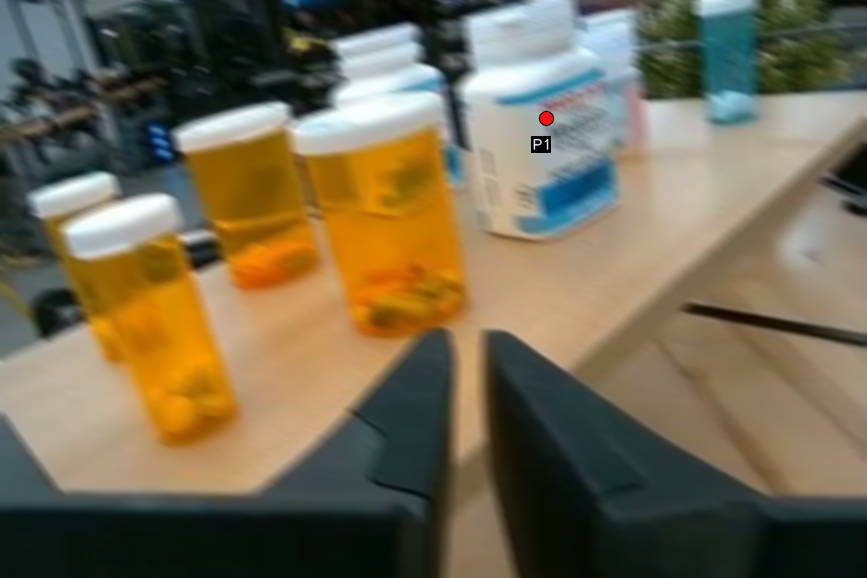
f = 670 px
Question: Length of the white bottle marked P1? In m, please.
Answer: 0.085

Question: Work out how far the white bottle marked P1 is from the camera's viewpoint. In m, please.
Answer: 0.240

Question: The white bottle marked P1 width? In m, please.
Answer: 0.052

